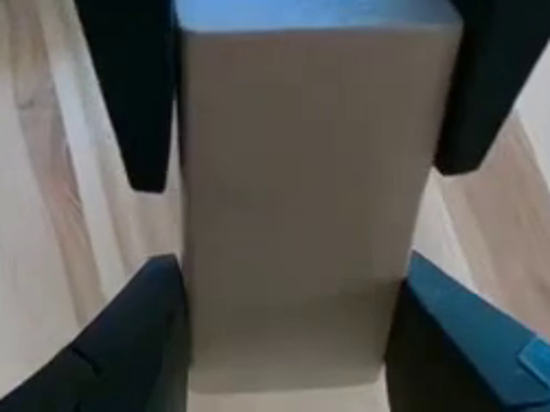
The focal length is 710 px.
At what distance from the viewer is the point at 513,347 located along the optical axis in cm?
7.8

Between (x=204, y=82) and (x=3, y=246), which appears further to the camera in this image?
(x=3, y=246)

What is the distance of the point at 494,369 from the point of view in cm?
7.3

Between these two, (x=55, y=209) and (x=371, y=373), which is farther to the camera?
(x=55, y=209)

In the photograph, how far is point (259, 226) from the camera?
0.092m

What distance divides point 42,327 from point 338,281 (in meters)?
0.170

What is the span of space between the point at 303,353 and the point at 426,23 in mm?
54

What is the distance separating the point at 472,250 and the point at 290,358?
0.603ft

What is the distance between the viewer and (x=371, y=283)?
0.098m

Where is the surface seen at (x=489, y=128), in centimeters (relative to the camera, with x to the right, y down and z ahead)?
(2.5, -0.9, 8.6)

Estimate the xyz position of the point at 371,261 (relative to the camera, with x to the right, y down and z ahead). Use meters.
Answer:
(0.013, 0.007, 0.098)

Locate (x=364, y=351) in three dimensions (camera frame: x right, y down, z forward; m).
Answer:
(0.013, 0.022, 0.111)

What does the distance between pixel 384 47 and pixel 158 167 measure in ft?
0.099

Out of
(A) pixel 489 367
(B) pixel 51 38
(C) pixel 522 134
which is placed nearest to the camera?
(A) pixel 489 367

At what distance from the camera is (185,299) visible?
0.099 m

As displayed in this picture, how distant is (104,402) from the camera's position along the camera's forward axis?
0.212ft

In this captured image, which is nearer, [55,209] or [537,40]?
[537,40]

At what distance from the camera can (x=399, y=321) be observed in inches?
3.71

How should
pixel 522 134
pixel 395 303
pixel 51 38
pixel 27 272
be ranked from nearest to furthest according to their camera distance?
pixel 395 303
pixel 27 272
pixel 51 38
pixel 522 134

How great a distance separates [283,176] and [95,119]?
192mm

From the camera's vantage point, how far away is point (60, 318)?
0.797ft

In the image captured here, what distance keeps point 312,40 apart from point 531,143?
24.2cm

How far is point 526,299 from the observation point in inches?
10.94
